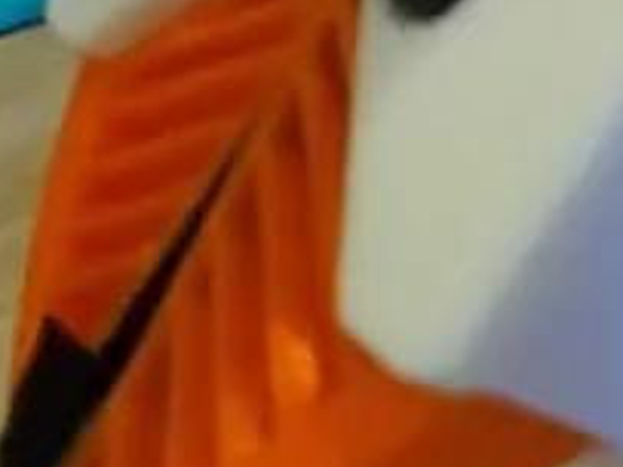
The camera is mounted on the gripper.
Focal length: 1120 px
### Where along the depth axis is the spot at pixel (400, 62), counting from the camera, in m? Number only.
0.104

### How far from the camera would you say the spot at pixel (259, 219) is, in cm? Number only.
12.4

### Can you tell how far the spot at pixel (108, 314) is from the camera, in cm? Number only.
14.6

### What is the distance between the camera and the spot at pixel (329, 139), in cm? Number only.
11.9

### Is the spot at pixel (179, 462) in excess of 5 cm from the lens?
yes

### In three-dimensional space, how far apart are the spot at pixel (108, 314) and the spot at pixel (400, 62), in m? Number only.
0.061

